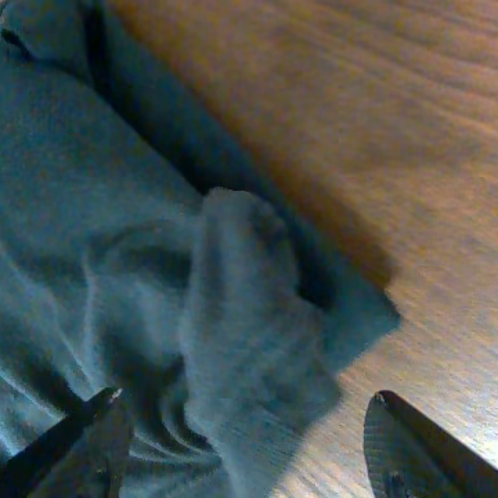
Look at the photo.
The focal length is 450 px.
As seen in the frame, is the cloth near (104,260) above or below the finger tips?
Above
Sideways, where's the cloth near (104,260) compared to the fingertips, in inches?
Left 1.8 in
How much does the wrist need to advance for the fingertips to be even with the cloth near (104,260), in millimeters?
~58 mm
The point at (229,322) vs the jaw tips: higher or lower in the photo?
Higher
